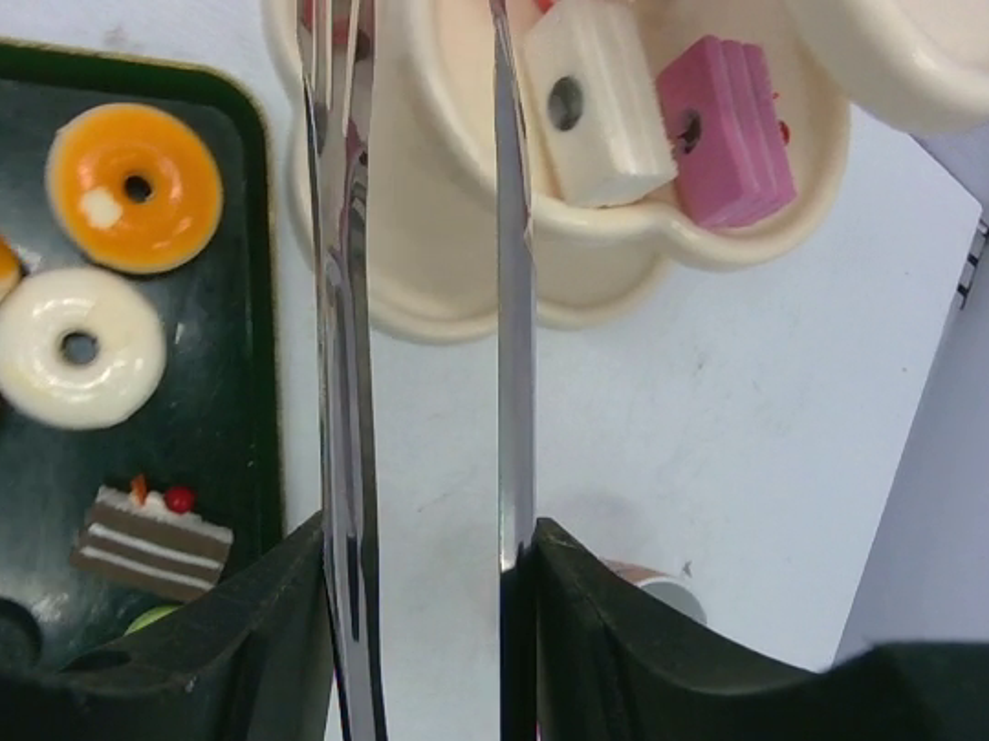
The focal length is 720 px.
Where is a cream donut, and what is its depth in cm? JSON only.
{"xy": [61, 306], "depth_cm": 29.7}
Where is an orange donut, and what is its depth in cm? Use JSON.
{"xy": [134, 183], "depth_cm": 31.3}
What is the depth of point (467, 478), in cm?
42.3
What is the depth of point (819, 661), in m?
0.569
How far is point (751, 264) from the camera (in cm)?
30.3
